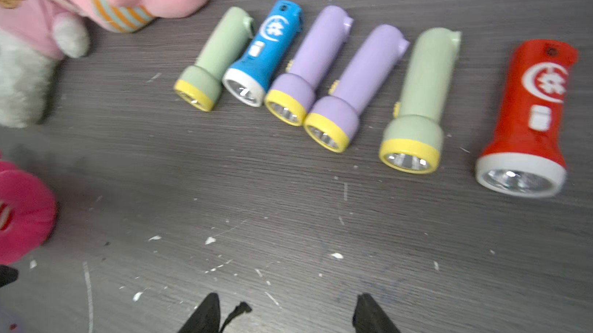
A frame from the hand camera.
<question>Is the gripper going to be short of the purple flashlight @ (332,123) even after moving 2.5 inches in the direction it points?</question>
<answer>Yep</answer>
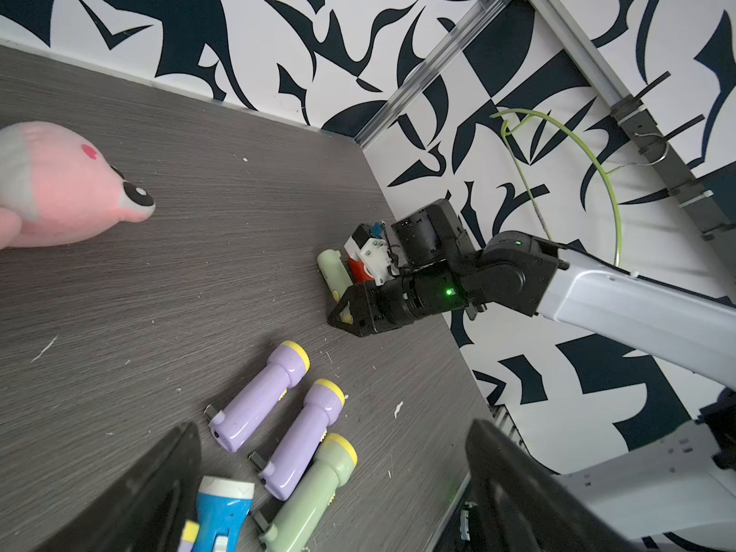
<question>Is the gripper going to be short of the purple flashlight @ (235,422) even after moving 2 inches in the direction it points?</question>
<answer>Yep</answer>
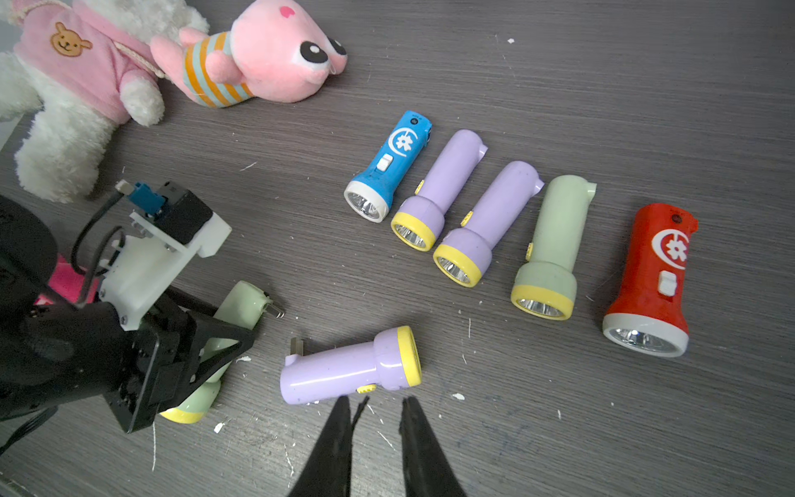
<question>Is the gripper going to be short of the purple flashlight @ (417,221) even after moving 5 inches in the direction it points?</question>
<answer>Yep</answer>
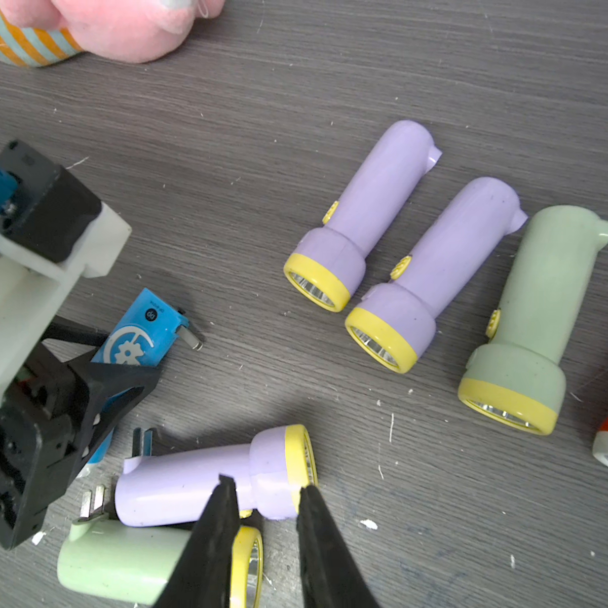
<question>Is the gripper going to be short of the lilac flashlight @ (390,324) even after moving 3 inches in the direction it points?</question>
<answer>Yep</answer>
